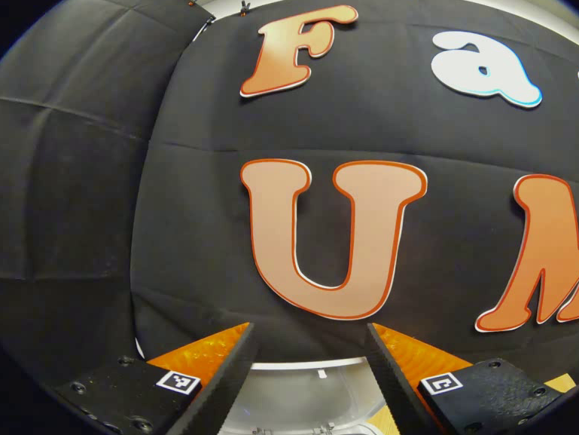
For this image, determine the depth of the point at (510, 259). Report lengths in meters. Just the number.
0.268

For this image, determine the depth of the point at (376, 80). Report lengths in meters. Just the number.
0.394

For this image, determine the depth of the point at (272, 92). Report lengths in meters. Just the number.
0.499

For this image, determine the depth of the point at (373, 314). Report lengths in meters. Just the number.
0.371

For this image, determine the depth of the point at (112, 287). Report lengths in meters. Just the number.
0.487

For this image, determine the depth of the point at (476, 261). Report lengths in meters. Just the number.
0.297

